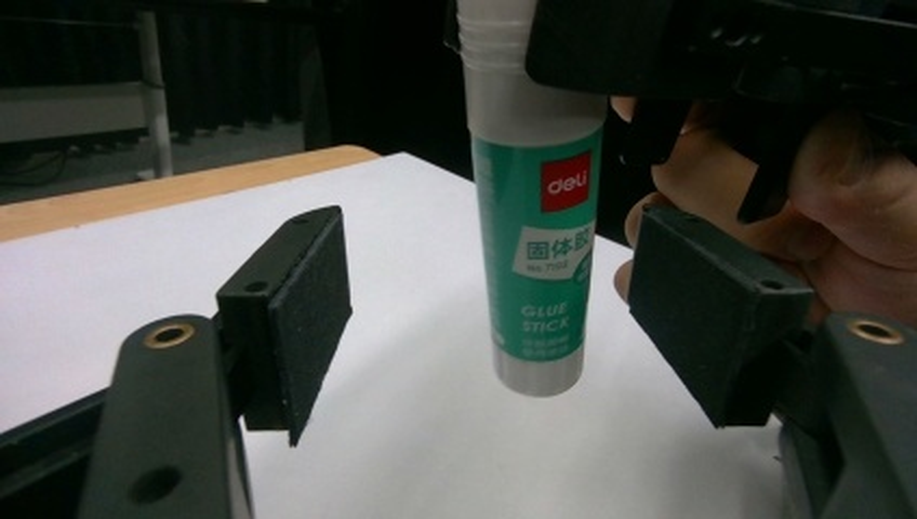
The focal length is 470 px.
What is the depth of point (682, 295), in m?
0.091
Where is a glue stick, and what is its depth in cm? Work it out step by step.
Pixel: (537, 225)
Edge pixels: (479, 201), (598, 189)
Apparent size = √((598 − 479)² + (201 − 189)²) = 120 px
True size ≈ 2.4 cm
Depth = focal length × true size / apparent size = 470 × 2.4 / 120 = 9.4 cm
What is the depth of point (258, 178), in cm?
53.9
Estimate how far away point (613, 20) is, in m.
0.063
